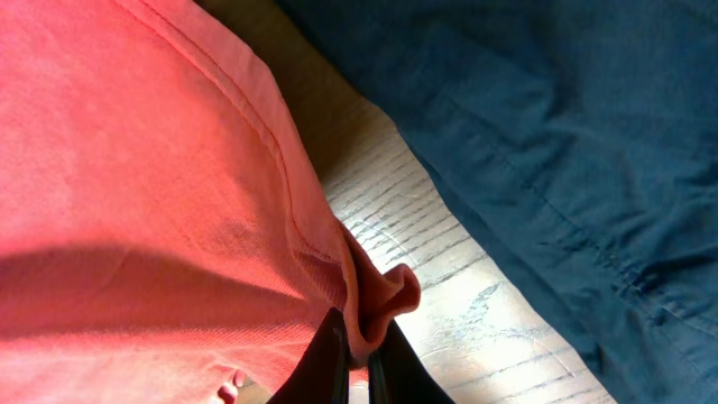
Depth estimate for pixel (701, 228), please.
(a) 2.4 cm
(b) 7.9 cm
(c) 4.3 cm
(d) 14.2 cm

(d)

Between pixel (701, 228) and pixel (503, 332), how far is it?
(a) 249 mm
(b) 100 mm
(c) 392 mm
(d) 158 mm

(b)

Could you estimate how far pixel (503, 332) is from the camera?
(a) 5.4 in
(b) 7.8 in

(b)

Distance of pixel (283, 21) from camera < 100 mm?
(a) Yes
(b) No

(b)

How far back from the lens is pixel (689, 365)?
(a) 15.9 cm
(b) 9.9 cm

(a)

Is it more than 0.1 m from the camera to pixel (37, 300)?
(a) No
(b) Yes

(b)

